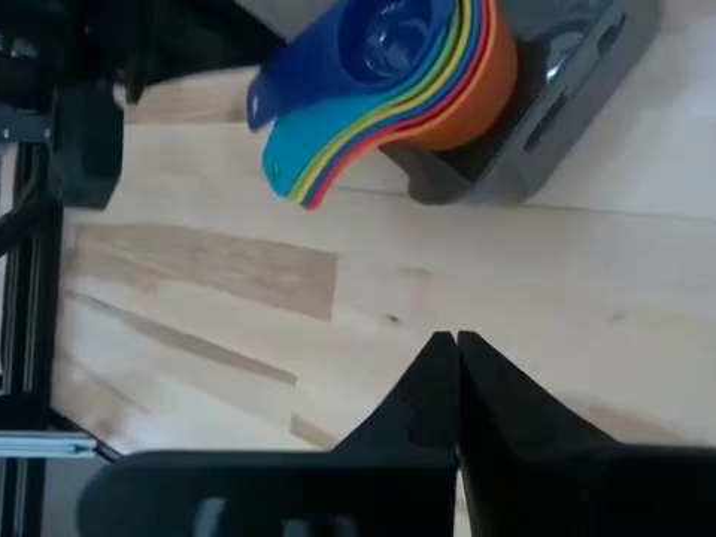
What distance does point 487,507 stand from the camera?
0.072m

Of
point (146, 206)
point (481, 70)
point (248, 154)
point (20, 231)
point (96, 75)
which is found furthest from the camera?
point (20, 231)

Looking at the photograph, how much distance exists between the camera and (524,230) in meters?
0.249

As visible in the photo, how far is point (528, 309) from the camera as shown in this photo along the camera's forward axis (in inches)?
9.74

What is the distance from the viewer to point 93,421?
53.5 centimetres

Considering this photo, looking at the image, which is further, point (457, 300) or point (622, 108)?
point (457, 300)

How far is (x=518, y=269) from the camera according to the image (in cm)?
25.1

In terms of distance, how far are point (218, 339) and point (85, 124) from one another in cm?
24.1

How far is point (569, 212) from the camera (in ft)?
0.771

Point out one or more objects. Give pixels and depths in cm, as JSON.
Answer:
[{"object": "measuring cups", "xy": [399, 60], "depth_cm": 21.4}, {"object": "dark grey basket", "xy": [576, 75], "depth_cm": 22.6}]

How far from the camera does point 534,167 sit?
24.6 cm

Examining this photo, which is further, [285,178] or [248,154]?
[248,154]

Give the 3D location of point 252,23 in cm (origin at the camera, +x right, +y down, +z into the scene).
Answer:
(-5.3, -12.5, 25.3)

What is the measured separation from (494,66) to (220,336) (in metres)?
0.299

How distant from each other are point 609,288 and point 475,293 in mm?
71

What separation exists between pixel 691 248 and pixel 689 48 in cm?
9.0

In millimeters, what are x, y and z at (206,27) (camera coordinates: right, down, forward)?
(-71, -115, 239)

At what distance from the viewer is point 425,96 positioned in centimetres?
20.7
